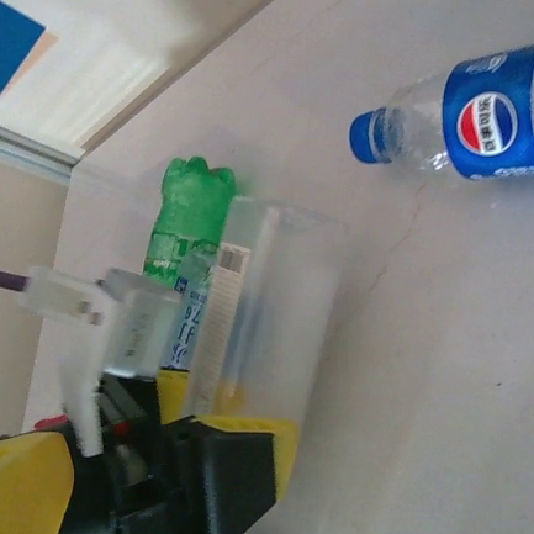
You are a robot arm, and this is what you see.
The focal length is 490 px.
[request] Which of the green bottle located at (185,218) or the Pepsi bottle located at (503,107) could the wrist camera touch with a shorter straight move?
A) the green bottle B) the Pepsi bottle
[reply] B)
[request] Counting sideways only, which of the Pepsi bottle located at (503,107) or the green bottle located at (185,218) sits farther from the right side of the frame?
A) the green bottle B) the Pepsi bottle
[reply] A)
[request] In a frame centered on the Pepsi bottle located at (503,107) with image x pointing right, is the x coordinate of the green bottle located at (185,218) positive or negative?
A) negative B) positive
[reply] A)
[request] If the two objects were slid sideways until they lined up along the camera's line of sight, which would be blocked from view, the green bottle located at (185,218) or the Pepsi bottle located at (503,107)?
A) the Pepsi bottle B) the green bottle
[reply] B)
